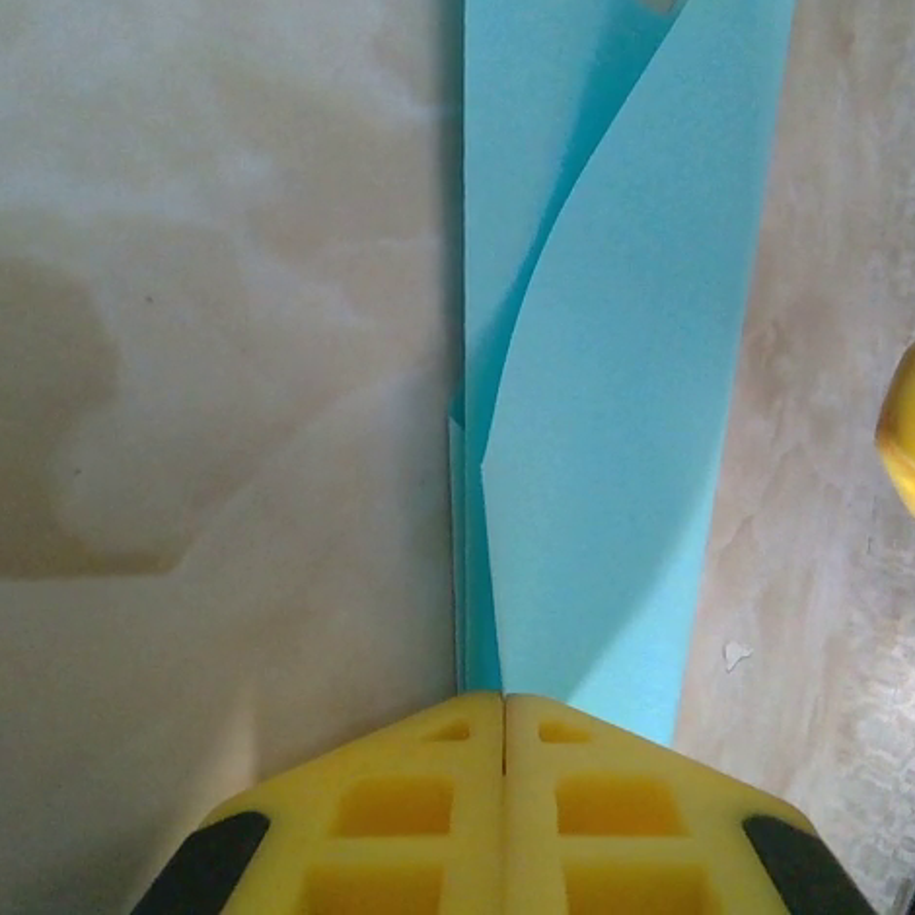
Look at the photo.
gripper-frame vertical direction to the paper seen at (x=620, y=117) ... up
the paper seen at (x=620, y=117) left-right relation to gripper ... right
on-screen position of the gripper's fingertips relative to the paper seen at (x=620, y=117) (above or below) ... below
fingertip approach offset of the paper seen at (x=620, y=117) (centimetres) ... 4.7
